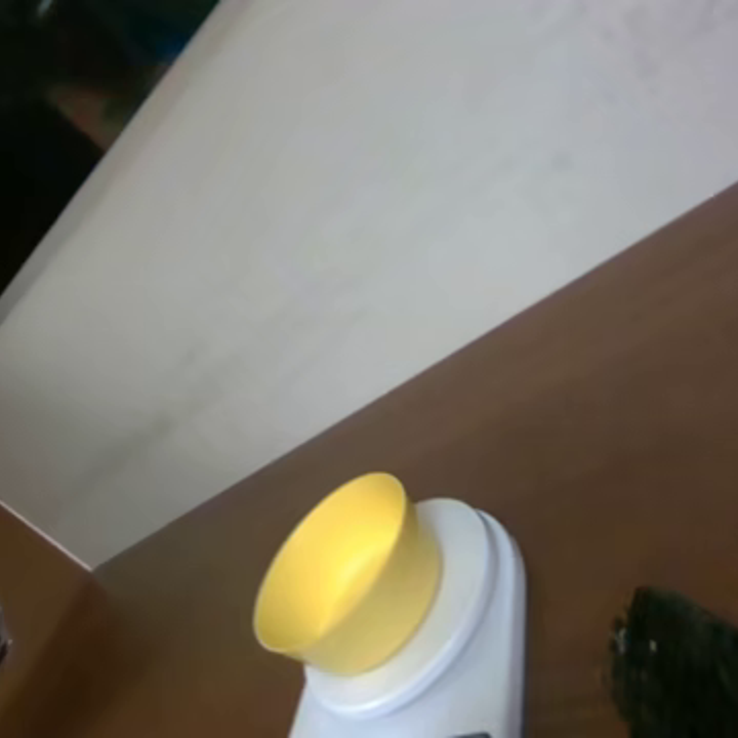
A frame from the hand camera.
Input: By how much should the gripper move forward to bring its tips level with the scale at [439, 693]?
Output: 6.3 inches.
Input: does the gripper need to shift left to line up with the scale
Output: No.
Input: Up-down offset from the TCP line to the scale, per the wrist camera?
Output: Down by 8.3 inches.
